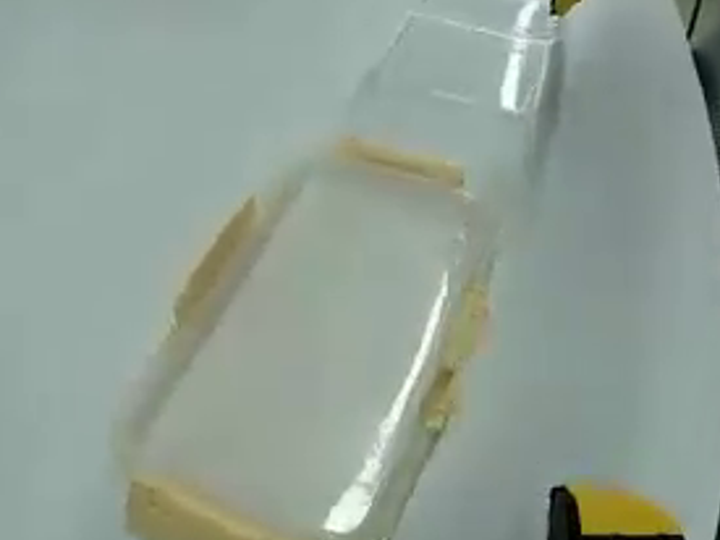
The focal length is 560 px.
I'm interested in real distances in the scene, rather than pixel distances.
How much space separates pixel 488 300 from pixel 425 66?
0.169m

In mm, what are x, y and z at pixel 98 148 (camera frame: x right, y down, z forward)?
(-151, -71, 291)

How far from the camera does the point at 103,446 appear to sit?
0.620 feet

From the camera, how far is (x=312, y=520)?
0.177m

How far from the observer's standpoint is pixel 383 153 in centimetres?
26.1

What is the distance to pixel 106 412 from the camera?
19.7 centimetres

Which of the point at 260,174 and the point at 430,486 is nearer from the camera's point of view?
the point at 430,486

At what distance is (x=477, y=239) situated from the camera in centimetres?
24.8

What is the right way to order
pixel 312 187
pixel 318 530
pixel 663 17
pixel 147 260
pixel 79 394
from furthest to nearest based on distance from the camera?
pixel 663 17 → pixel 312 187 → pixel 147 260 → pixel 79 394 → pixel 318 530

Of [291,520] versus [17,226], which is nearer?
[291,520]

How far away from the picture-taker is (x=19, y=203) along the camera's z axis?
26.7cm

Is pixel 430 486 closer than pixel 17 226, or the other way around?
pixel 430 486

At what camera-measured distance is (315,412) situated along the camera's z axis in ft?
0.658

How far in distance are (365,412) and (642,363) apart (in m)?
0.119

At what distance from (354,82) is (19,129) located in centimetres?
22.2

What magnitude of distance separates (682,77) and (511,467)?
0.306 metres

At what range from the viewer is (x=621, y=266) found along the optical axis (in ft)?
0.785

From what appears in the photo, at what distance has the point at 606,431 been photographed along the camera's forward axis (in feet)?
0.639

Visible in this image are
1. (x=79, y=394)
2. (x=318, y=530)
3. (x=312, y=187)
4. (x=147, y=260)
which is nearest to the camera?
(x=318, y=530)

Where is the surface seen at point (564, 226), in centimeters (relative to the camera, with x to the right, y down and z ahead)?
(9.8, -1.9, 25.2)

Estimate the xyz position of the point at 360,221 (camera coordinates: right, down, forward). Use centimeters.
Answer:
(0.0, -2.2, 25.4)

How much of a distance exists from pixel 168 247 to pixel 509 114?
0.654ft

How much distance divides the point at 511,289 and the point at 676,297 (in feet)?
0.278
